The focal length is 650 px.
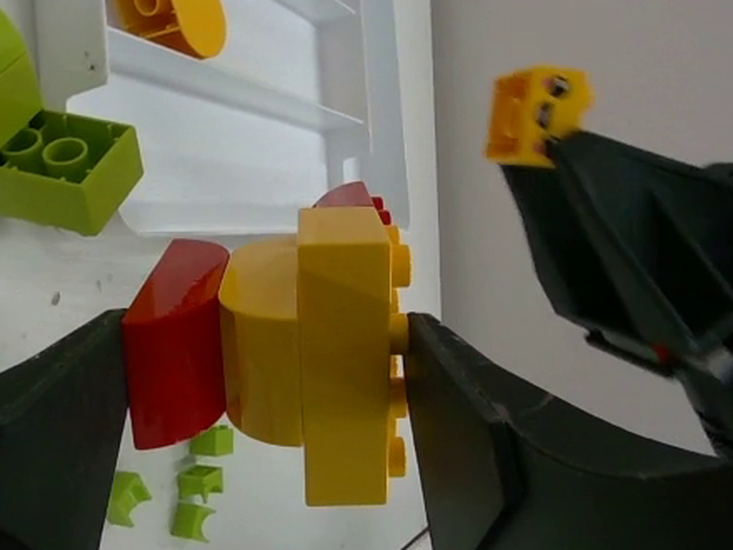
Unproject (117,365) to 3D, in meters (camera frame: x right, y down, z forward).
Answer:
(-0.050, 0.018, 0.128)

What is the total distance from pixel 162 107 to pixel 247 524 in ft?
0.77

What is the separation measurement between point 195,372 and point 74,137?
9.8 centimetres

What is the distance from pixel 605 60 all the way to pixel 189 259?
0.72m

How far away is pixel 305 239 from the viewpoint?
0.13 metres

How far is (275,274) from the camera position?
15.8 cm

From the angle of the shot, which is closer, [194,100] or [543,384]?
[194,100]

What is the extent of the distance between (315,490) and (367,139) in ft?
1.15

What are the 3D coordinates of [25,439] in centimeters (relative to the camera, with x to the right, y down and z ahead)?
(-4.6, 2.2, 8.4)

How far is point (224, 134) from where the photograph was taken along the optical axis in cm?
36.0

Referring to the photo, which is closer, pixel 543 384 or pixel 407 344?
pixel 407 344

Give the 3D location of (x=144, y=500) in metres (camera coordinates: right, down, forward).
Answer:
(-0.097, 0.098, 0.277)

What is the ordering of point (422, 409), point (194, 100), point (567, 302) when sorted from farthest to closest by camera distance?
point (194, 100) → point (567, 302) → point (422, 409)

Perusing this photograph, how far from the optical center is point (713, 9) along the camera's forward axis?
0.73 metres

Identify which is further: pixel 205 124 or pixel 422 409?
pixel 205 124

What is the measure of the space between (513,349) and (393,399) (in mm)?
658

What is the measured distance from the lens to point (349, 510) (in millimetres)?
500

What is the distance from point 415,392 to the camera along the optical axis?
139 millimetres

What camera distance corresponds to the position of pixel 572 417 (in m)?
0.09

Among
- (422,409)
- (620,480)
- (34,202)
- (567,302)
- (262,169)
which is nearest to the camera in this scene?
(620,480)

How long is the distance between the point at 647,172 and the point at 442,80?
64.2 centimetres

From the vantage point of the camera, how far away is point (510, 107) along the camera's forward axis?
0.754ft

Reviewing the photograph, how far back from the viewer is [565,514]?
0.214ft
